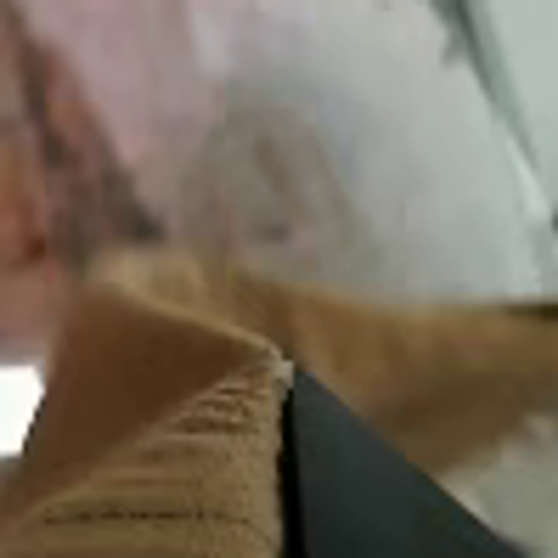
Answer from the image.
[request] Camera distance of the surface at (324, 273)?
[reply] 801 millimetres.
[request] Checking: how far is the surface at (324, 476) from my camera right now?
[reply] 131 millimetres.
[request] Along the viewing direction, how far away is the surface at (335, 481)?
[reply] 130 millimetres.
